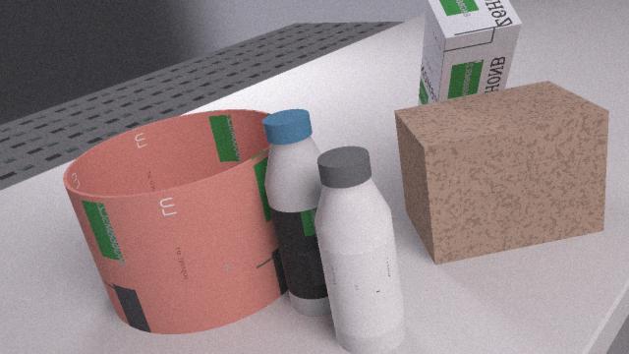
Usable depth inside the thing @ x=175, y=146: 11.0 centimeters
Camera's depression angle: 24°
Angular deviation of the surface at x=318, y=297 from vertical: 1°
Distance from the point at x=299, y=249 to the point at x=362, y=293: 6.1 centimeters
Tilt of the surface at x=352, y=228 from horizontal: 68°
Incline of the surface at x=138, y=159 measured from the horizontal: 90°
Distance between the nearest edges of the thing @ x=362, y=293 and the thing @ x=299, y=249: 1.0 centimeters
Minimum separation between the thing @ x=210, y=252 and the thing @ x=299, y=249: 0.5 centimeters
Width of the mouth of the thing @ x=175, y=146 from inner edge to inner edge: 16.3 centimeters
